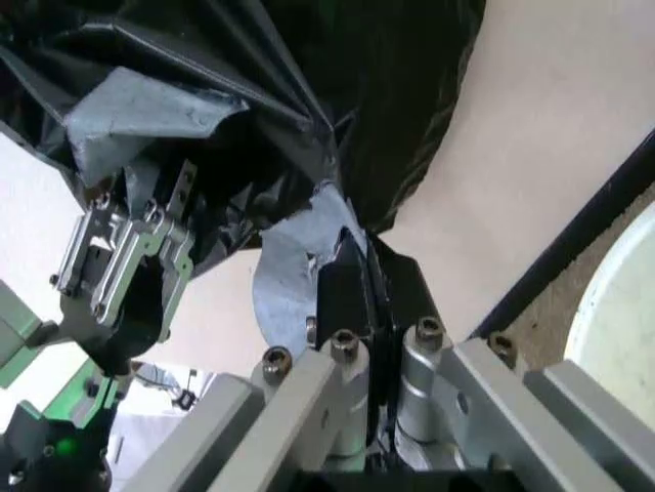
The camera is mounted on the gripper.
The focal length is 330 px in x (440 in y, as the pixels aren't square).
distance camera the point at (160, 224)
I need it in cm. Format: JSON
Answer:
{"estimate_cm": 18.3}
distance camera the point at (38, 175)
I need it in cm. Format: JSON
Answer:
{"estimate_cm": 41.0}
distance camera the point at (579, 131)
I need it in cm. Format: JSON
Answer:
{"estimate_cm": 39.8}
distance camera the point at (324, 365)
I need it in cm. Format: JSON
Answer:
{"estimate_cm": 7.7}
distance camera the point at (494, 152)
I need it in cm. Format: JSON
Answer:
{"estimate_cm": 41.3}
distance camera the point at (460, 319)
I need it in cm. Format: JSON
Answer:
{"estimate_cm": 62.3}
